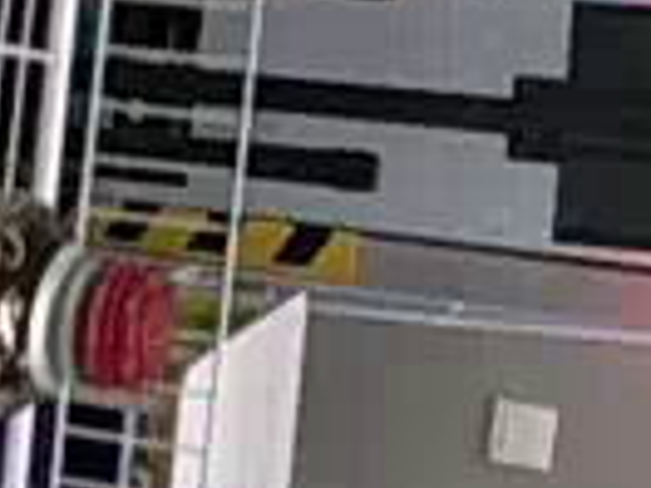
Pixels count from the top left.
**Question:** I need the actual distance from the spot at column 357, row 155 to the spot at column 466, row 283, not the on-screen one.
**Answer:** ~23.4 in

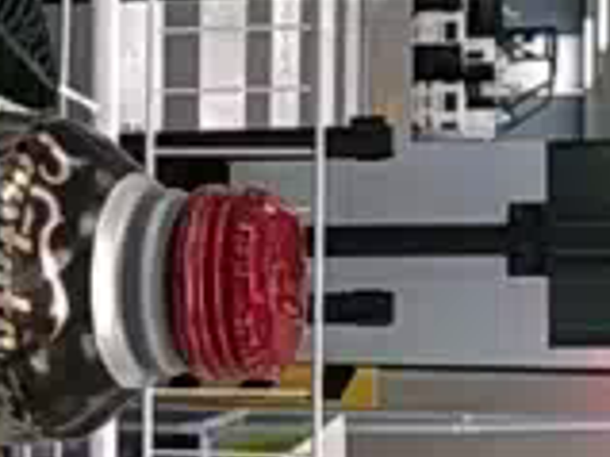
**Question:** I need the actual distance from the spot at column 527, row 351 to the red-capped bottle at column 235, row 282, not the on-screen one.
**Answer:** ~75.8 in

